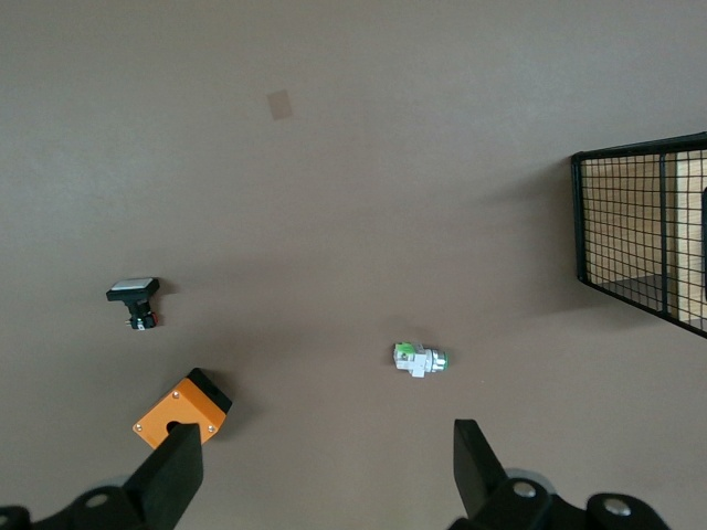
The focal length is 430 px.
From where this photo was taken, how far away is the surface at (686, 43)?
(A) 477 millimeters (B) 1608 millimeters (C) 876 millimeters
A
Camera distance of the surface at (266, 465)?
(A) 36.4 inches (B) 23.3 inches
B
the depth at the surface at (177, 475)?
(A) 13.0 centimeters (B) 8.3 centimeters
A
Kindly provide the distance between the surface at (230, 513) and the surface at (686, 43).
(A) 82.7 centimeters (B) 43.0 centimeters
A
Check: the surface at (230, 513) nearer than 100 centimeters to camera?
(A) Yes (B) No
A
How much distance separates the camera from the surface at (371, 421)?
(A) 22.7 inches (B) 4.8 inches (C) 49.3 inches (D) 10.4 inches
A
